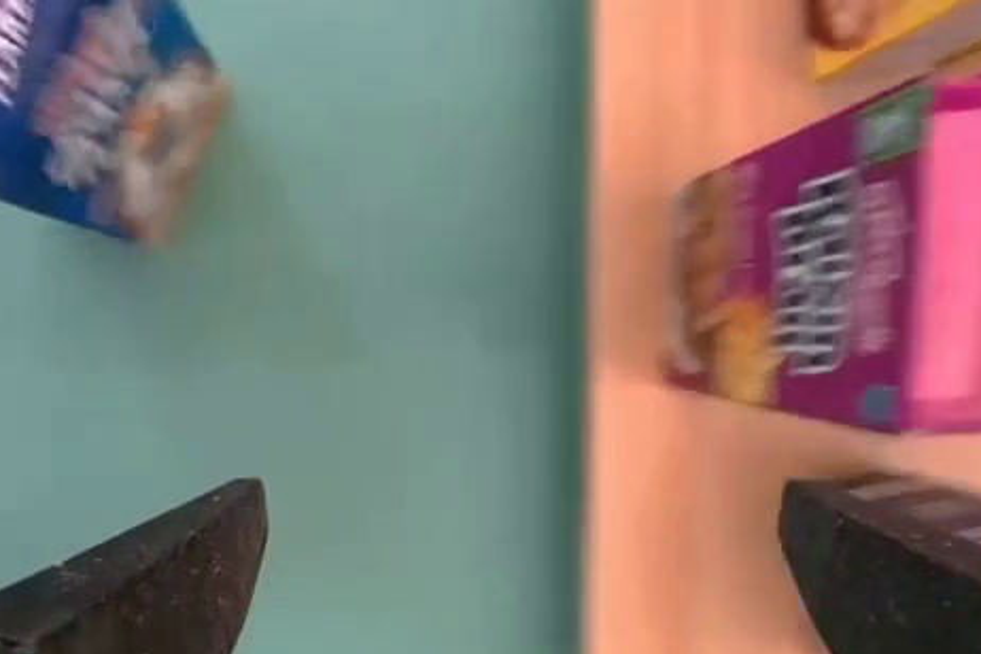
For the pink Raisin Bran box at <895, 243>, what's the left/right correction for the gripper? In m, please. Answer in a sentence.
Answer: The off-center distance of the pink Raisin Bran box at <895, 243> from the gripper centerline is 0.080 metres to the right.
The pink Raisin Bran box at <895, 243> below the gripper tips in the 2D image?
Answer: No.
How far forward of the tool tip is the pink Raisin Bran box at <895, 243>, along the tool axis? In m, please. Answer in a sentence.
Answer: Looking down the gripper's axis, the fingertips are behind the pink Raisin Bran box at <895, 243> by 0.049 metres.
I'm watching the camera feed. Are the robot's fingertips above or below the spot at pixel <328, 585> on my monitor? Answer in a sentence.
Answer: In the photo, the robot's fingertips are above the spot at pixel <328, 585>.
